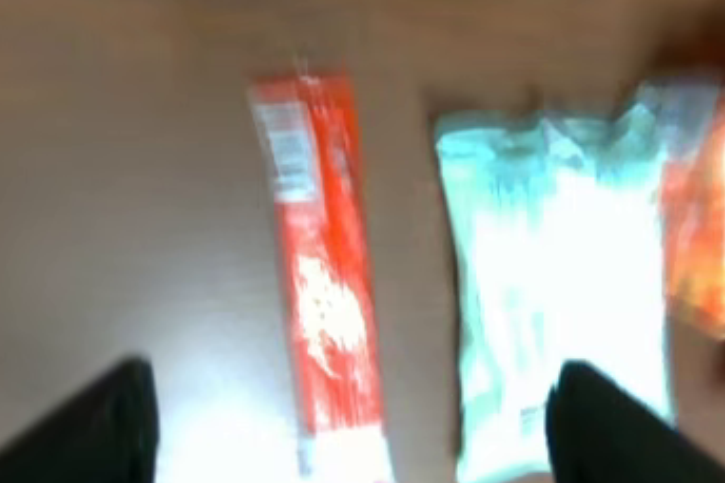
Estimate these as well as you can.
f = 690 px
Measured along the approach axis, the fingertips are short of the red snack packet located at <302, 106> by 15 cm.
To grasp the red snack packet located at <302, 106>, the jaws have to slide left.
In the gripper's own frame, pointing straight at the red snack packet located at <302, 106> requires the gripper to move down.
